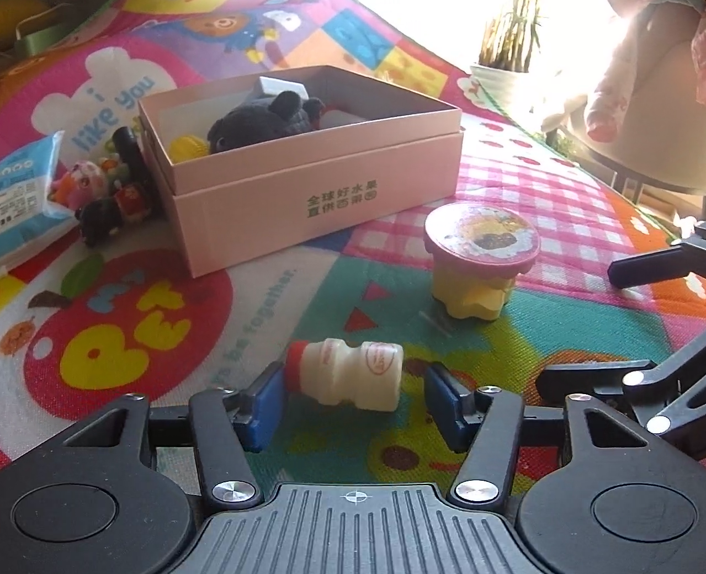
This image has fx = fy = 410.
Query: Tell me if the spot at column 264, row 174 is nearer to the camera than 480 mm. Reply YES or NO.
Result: YES
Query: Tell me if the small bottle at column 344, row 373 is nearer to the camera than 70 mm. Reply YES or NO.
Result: NO
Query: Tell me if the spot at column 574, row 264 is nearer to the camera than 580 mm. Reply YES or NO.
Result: YES
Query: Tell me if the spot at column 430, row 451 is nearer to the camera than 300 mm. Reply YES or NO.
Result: YES
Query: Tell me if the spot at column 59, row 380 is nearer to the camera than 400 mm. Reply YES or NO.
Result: YES
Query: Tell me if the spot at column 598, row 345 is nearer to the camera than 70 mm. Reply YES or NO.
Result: NO
